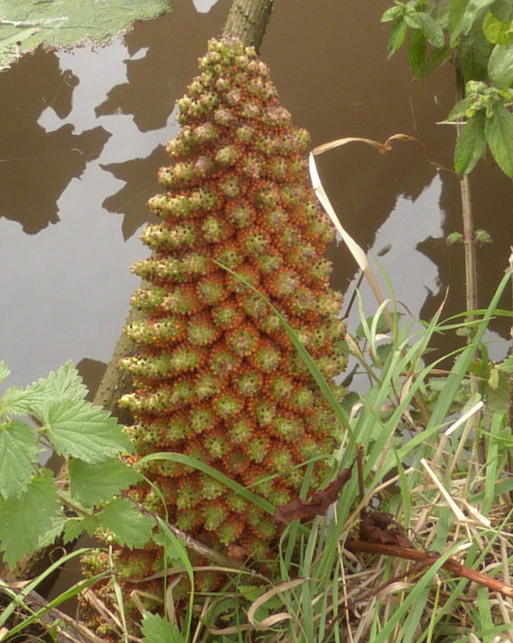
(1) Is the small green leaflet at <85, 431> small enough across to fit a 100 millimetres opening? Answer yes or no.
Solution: Yes.
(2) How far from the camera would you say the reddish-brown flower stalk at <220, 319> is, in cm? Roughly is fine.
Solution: 89 centimetres.
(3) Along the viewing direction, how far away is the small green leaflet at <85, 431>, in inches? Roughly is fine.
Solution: 33 inches.
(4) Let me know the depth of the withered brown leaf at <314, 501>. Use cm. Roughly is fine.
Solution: 88 centimetres.
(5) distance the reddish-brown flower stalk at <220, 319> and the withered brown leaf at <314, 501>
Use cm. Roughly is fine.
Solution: 18 centimetres.
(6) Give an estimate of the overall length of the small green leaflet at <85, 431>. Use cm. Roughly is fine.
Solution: 8 centimetres.
